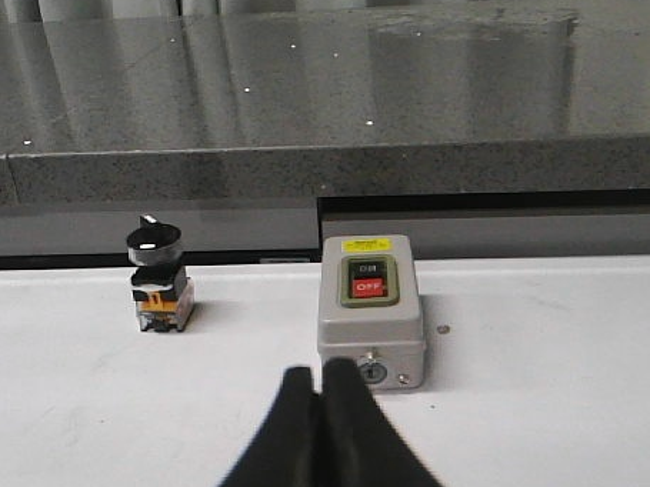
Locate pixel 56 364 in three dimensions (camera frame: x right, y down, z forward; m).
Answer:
(-0.166, 0.075, 0.437)

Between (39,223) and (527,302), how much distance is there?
14.35 inches

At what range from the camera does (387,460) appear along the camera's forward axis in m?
0.083

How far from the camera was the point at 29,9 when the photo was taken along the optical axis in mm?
1091

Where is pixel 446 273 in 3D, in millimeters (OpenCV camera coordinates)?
(88, 22, 511)

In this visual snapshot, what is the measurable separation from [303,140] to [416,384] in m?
0.198

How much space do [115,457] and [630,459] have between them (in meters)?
0.255

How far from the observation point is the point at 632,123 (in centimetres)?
49.1

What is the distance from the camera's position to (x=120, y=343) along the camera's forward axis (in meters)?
0.454

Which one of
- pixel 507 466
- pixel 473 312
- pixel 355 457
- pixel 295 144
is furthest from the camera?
pixel 295 144

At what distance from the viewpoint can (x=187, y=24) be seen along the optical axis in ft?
3.215

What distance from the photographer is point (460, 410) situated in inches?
15.01

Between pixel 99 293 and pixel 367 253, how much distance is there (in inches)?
8.20

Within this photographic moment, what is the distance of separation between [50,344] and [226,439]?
6.09 inches

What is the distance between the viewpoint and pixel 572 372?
1.331ft

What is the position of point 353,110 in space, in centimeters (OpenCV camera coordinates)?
(2.3, -10.7, 56.4)

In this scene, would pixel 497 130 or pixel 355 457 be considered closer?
pixel 355 457

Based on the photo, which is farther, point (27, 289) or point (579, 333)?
point (27, 289)

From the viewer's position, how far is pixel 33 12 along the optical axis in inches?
43.19

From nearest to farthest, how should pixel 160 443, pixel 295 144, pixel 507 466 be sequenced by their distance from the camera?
pixel 507 466 < pixel 160 443 < pixel 295 144

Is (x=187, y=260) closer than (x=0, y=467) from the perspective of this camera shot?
No

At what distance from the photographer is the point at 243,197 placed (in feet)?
1.664

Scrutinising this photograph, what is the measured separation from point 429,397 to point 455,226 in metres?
0.166
